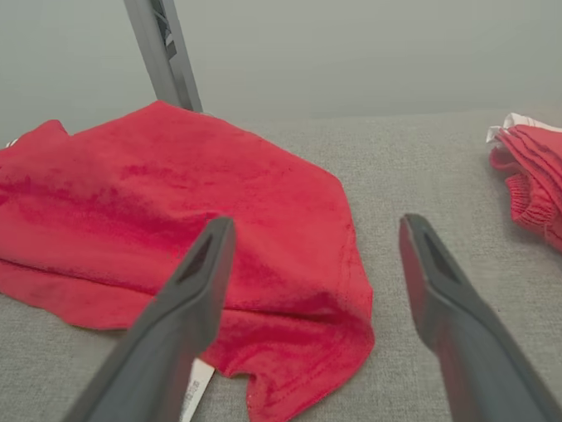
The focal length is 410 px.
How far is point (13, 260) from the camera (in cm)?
24.3
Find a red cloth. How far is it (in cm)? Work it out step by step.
Position in the image: (60, 222)
Endpoints: (63, 319), (162, 102)
Span in the image = √((162 - 63)² + (319 - 102)²) = 239 px
Real span ≈ 15.0 cm
Depth = focal length × real span / span in the image = 410 × 15.0 / 239 = 25.7 cm
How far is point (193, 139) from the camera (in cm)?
28.1
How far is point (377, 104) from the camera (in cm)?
71.2
